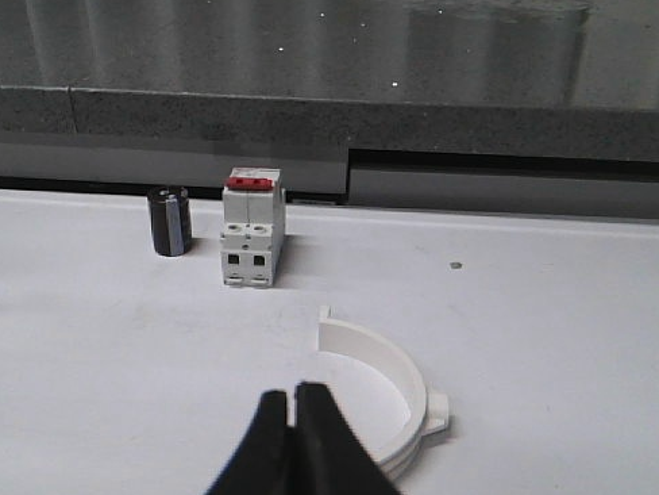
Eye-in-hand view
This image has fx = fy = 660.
1. depth of the point at x=615, y=139 relative to the point at x=315, y=349, how much more
Options: 22 cm | 11 cm | 43 cm
11 cm
2. Report the depth value at the point at x=88, y=150.
Options: 40 cm | 28 cm | 20 cm | 57 cm
57 cm
3. Estimate depth: the point at x=519, y=398.
Options: 37 cm | 24 cm | 16 cm
37 cm
